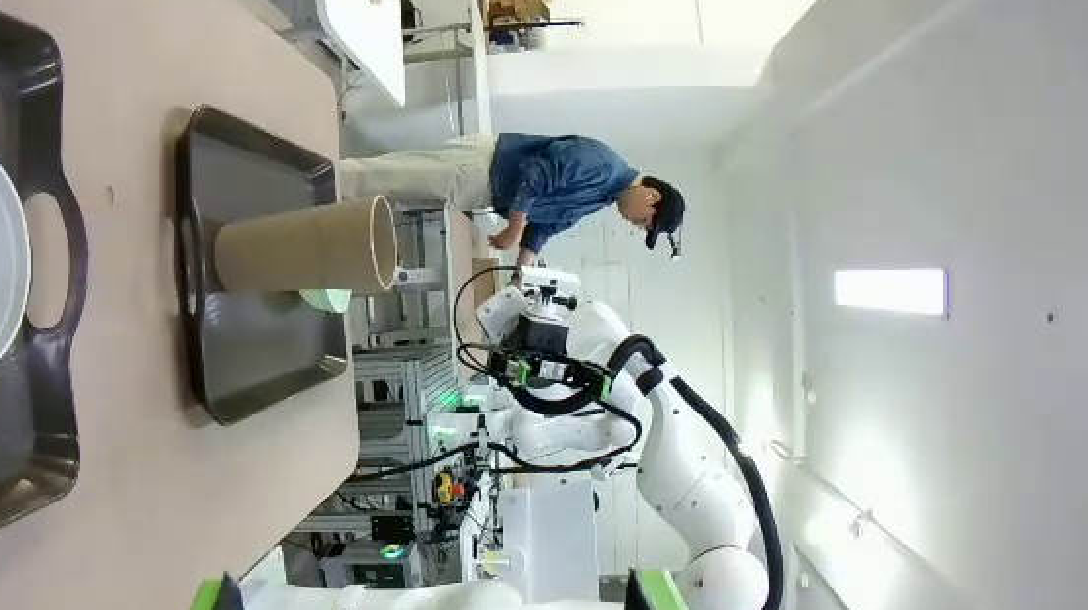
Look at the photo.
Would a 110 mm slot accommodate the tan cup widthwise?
Yes
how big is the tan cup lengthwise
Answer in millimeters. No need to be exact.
Roughly 172 mm at its longest.
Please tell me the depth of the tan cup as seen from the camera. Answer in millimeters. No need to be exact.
Maybe 593 mm.
